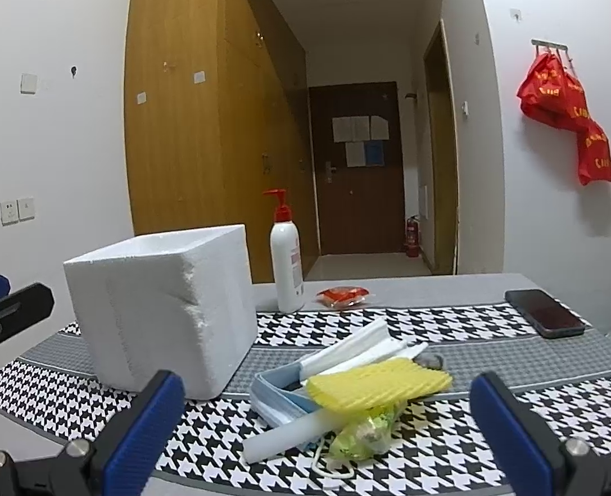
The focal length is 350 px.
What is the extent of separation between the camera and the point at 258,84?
2107 millimetres

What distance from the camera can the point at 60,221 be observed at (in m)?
1.22

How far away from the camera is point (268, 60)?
7.557 feet

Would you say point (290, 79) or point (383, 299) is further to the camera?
point (290, 79)

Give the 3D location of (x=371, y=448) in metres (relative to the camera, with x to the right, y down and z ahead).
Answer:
(0.049, 0.152, 0.226)

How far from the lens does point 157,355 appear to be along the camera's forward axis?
0.34 meters

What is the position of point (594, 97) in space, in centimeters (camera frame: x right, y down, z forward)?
(131.5, -74.5, 106.1)

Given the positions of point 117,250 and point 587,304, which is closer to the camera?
point 117,250

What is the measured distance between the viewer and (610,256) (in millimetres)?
1188

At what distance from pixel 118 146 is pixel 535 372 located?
193.9 cm

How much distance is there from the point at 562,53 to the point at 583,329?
146.8cm

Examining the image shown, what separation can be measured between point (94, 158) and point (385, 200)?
3198mm

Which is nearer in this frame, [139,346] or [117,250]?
[139,346]

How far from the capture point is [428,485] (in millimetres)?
195

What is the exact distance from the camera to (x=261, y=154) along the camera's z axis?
85.99 inches

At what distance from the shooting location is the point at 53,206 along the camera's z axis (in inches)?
46.47

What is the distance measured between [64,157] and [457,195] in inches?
87.69
